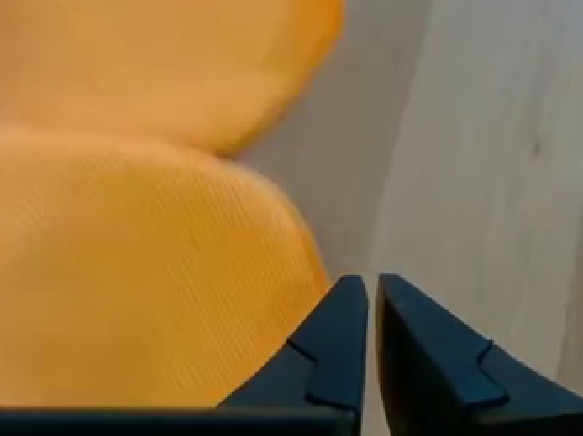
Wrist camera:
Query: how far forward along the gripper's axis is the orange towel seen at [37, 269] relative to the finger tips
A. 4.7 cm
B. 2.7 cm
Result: A. 4.7 cm
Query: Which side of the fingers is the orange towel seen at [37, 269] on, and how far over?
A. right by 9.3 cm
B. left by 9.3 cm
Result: B. left by 9.3 cm
